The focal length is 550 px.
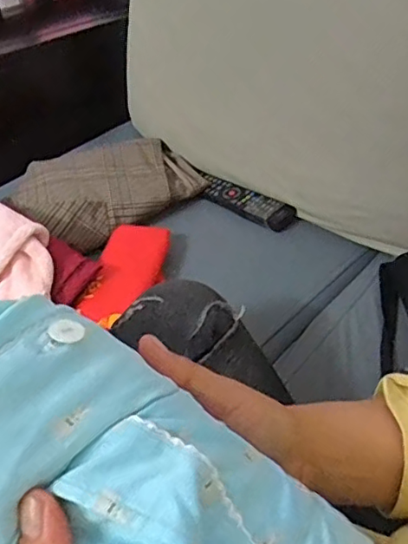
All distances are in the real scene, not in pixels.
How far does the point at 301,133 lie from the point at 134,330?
397 mm

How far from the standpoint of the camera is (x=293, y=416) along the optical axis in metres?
0.320

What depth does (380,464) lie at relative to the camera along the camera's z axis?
33.6cm

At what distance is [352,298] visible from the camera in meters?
0.765

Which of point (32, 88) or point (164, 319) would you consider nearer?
point (164, 319)

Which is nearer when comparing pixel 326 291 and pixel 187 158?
pixel 326 291

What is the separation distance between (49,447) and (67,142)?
905 mm

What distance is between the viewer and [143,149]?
1.006 metres

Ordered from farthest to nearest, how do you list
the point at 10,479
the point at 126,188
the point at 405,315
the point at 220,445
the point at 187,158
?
1. the point at 187,158
2. the point at 126,188
3. the point at 405,315
4. the point at 220,445
5. the point at 10,479

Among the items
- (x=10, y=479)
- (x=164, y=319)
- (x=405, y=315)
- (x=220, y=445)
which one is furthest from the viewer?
(x=405, y=315)

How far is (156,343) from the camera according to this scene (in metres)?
0.295

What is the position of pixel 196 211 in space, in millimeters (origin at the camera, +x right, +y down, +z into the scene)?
(-12, -101, 917)

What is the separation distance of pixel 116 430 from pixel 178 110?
2.743 feet

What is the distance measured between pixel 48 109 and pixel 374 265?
0.650m

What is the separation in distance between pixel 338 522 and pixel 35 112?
0.922 meters

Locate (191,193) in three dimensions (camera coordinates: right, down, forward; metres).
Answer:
(-0.021, -0.133, 0.935)

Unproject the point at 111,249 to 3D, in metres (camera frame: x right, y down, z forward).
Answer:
(-0.131, -0.034, 0.809)

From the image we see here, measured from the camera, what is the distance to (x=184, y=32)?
2.959ft

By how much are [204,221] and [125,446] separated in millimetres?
675

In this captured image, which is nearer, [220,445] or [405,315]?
[220,445]

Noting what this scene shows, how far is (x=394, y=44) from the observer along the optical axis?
24.53 inches

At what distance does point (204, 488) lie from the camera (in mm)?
233

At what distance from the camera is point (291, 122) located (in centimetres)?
78.9
